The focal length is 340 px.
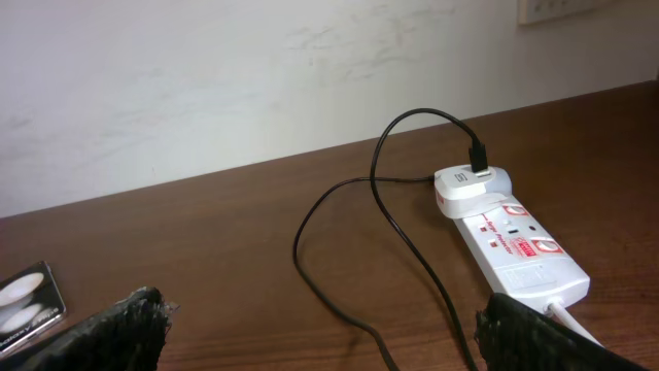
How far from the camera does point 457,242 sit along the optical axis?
35.0 centimetres

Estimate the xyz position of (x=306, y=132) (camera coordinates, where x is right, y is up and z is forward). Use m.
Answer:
(-0.038, 0.096, 0.621)

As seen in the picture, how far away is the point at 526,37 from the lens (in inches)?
21.43

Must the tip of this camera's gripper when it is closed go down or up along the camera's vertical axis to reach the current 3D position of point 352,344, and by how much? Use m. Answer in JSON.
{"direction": "down", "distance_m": 0.097}

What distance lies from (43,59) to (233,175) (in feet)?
1.189

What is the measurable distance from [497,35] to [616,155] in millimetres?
256

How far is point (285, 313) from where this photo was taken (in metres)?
0.317

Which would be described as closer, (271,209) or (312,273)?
(312,273)

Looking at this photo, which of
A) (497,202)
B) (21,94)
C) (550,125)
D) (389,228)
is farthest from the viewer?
(21,94)

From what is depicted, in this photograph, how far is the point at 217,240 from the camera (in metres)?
0.449

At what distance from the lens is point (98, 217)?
0.594 metres

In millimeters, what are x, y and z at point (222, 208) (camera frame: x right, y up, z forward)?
(-162, -38, 523)

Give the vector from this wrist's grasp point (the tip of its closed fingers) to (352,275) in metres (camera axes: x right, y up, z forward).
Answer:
(0.027, -0.058, 0.247)

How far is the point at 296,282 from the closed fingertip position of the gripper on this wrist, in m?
0.266

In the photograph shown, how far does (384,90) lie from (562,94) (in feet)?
1.046

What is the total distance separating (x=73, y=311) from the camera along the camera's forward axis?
1.271 ft

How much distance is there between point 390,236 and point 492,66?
382mm

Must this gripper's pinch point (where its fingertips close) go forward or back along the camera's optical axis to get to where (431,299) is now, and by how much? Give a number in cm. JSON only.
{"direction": "forward", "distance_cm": 20.1}

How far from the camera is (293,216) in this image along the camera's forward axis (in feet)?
1.503

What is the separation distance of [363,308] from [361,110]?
38.8 cm

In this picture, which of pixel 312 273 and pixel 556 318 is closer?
pixel 556 318

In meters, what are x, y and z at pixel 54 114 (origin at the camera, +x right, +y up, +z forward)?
(-0.493, 0.126, 0.598)

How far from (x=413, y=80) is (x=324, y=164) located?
21.1 cm

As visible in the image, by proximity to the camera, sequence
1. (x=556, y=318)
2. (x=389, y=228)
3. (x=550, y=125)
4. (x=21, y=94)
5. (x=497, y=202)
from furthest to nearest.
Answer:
(x=21, y=94)
(x=550, y=125)
(x=389, y=228)
(x=497, y=202)
(x=556, y=318)

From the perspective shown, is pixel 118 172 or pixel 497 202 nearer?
pixel 497 202

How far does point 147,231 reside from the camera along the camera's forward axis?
20.23 inches

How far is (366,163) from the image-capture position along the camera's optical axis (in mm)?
549
